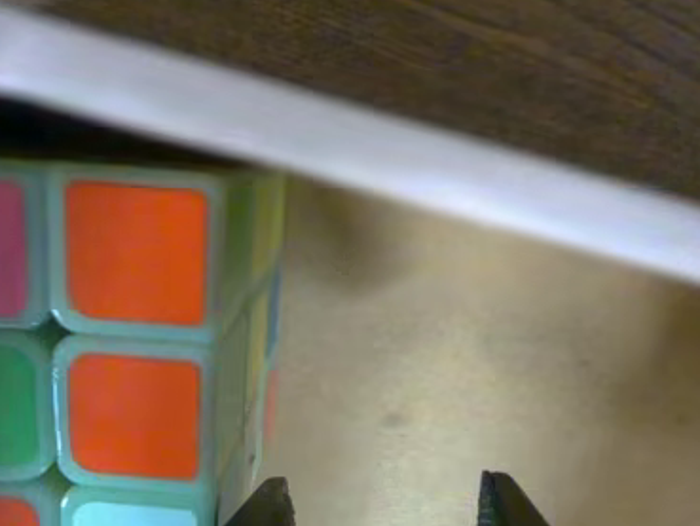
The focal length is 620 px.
What's the distance from my viewpoint to pixel (469, 37)? I need it in centimeters. Roughly is fine.
Approx. 12 centimetres
Give me the direct distance from pixel (623, 29) to pixel (469, 37). I need it in centimeters. Roughly is fine.
Approx. 3 centimetres
I'd like the distance from the camera to pixel (454, 80). I need it in centimeters. Roughly is fine.
Approx. 12 centimetres
What's the camera's distance to pixel (90, 365)? I need it in centimeters. Roughly is fine.
Approx. 8 centimetres
how far pixel (515, 78) from pixel (454, 80)
I need it in centimeters. Roughly is fine.
Approx. 1 centimetre
